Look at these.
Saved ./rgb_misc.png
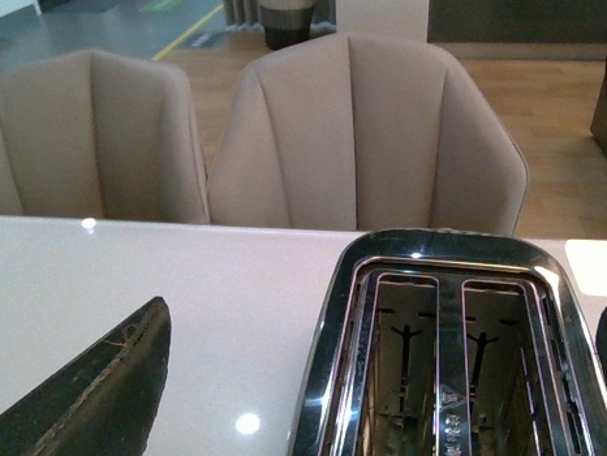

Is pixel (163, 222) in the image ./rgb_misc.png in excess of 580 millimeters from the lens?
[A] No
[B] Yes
B
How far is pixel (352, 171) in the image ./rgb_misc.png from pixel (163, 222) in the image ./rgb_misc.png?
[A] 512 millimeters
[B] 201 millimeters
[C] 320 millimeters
C
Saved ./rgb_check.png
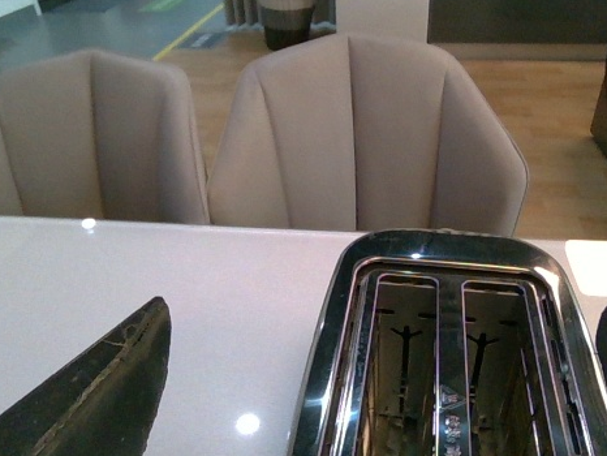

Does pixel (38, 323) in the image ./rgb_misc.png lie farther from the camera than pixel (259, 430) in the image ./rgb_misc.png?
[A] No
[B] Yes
B
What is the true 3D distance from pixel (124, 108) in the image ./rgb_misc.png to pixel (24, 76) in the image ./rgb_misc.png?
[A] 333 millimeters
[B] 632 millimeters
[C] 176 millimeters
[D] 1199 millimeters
C
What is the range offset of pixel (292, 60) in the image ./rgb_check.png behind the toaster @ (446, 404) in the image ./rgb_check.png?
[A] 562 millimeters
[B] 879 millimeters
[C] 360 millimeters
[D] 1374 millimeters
A
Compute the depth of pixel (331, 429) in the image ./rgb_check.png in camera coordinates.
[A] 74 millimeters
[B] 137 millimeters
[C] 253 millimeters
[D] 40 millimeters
C
